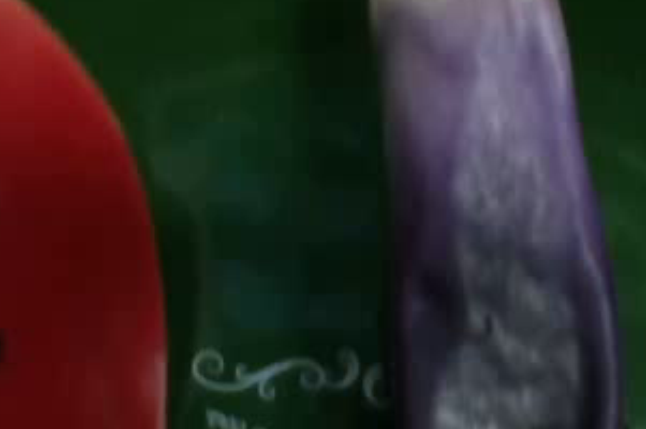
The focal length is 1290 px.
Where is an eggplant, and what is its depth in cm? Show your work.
Pixel: (505, 322)
Edges: (392, 249), (602, 237)
Apparent size = √((602 − 392)² + (249 − 237)²) = 210 px
True size ≈ 2.7 cm
Depth = focal length × true size ÷ apparent size = 1290 × 2.7 ÷ 210 = 16.6 cm
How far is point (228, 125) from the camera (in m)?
0.20
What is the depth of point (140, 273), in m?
0.18
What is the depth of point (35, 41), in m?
0.15
